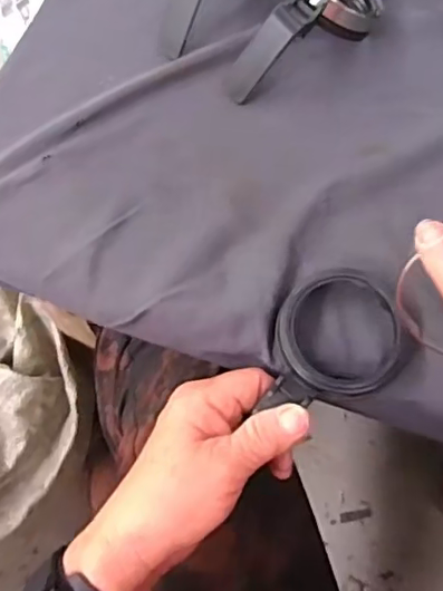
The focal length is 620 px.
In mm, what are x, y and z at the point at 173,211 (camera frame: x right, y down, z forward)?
(-30, -55, 393)

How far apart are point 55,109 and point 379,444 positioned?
23.95 inches

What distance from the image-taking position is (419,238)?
0.869 ft

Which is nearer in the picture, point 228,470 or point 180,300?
point 228,470

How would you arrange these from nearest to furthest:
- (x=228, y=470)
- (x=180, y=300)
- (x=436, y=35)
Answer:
(x=228, y=470) < (x=180, y=300) < (x=436, y=35)

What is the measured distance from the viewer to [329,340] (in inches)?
14.35

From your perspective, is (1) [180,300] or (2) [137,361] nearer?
(1) [180,300]

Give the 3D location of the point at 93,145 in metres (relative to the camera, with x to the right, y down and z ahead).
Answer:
(-0.085, -0.101, 0.407)

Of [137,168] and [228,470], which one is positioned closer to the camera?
[228,470]

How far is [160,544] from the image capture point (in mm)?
325

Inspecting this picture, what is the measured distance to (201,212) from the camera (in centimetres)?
39.2

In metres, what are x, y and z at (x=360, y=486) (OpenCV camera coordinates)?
(0.173, 0.231, 0.812)

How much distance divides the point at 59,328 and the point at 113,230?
0.270 meters

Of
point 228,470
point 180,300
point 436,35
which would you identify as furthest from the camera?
point 436,35

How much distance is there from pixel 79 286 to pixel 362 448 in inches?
21.88

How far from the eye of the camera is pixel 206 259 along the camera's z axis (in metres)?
0.380

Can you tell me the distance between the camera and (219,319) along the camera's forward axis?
36.8cm

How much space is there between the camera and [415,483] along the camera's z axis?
0.804m

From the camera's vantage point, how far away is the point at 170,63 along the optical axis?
0.426m

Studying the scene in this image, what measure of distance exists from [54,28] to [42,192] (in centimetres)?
13.2

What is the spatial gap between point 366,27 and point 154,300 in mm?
244

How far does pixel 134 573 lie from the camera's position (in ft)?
1.068

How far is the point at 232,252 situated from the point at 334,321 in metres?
0.073
